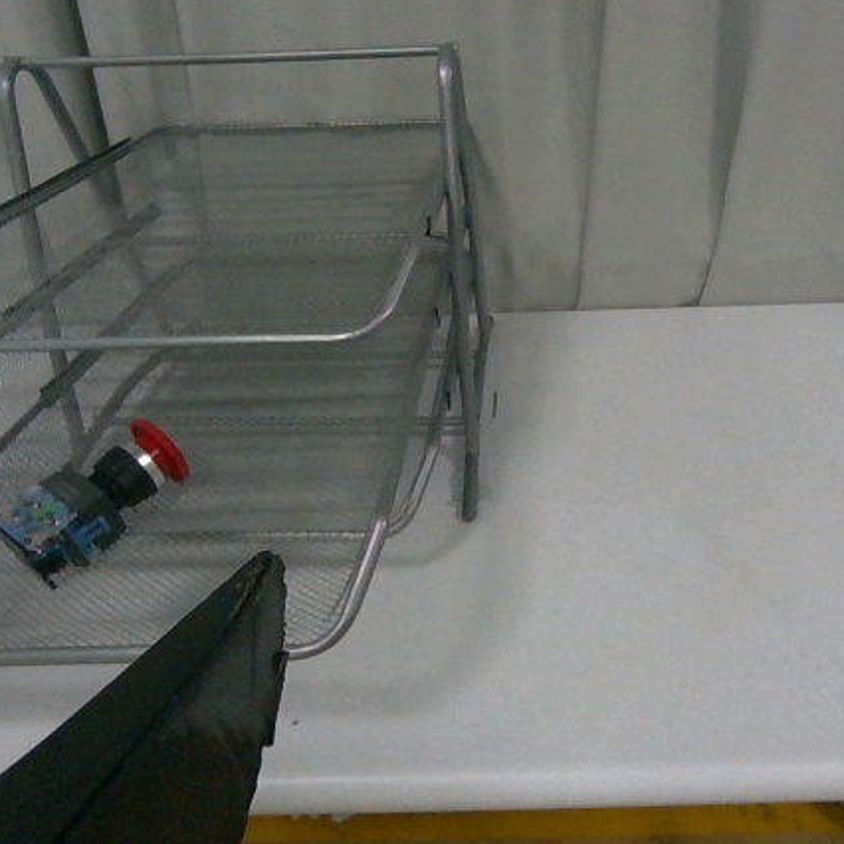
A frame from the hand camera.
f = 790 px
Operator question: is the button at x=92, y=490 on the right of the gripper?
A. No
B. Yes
A.
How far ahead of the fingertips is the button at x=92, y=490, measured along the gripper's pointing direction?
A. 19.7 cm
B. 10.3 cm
A.
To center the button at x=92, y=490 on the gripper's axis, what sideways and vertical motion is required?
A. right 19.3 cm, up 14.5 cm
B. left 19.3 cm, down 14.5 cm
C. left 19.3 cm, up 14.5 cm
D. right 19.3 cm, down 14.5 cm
B.
